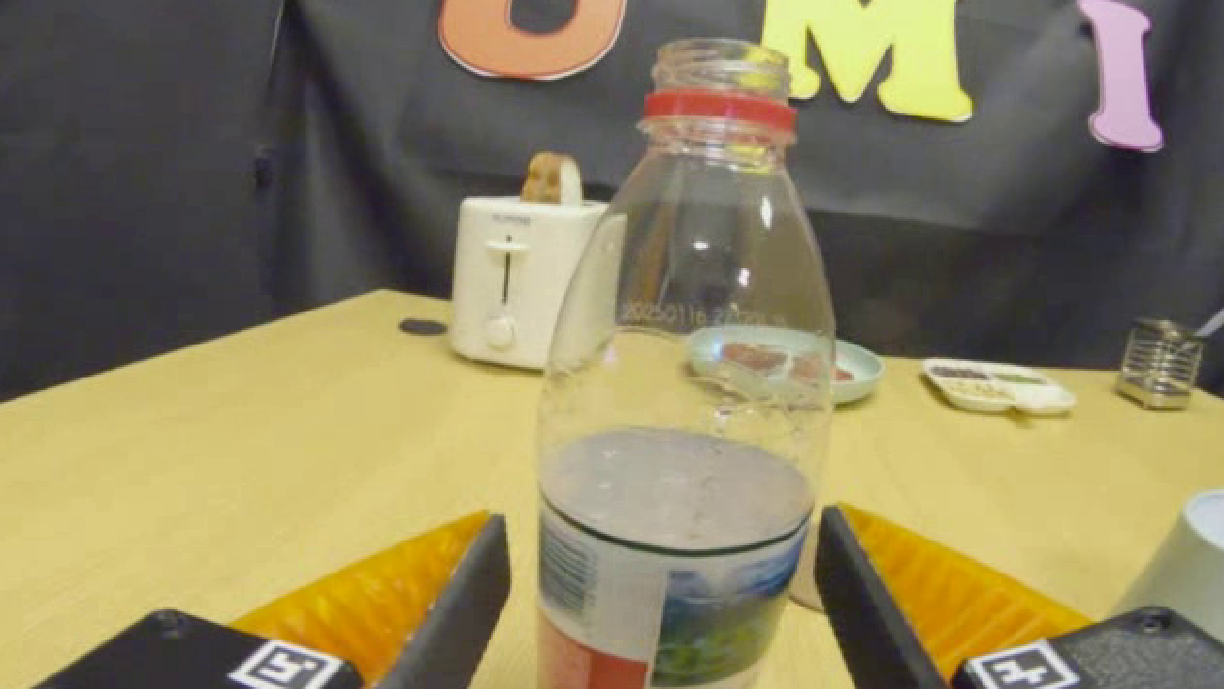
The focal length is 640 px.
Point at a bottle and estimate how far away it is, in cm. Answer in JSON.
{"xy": [679, 426], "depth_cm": 11.3}
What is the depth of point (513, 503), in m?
0.310
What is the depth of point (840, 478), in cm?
36.8
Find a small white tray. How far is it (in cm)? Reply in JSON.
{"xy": [998, 387], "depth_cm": 57.3}
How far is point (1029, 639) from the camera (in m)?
0.079
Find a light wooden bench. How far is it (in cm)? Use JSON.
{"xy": [177, 484], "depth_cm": 24.4}
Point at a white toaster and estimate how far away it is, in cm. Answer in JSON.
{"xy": [518, 274], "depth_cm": 54.1}
